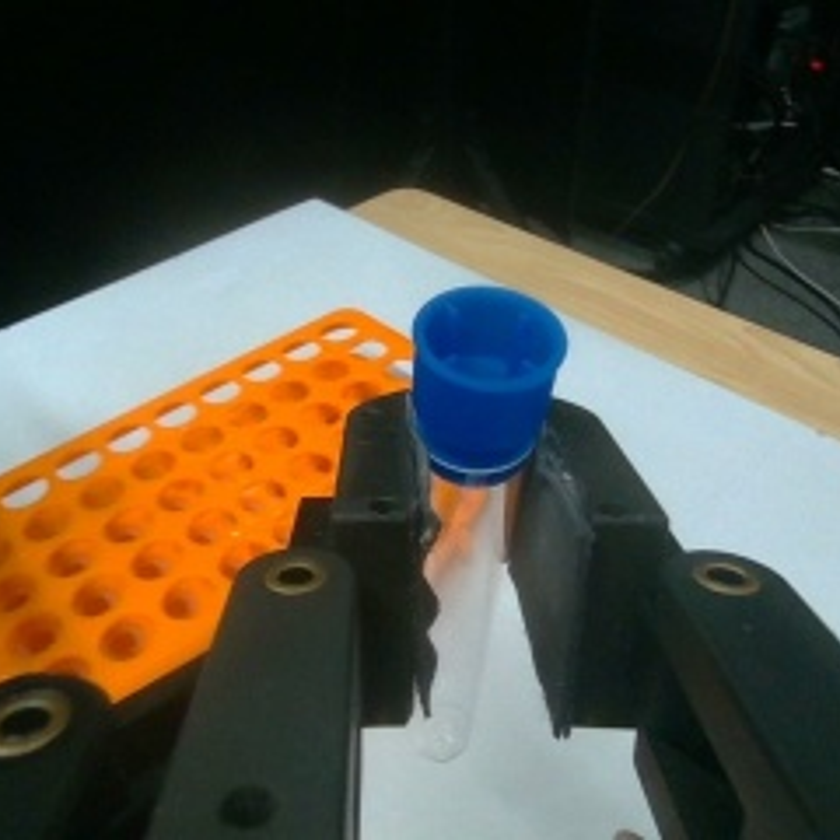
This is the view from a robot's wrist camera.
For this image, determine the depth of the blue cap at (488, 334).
around 7.4 cm
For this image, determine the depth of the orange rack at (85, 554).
around 27.4 cm
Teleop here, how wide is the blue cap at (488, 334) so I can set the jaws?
around 1.3 cm
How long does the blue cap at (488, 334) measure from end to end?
around 2.0 cm
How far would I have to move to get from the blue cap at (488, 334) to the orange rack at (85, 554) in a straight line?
around 24.0 cm
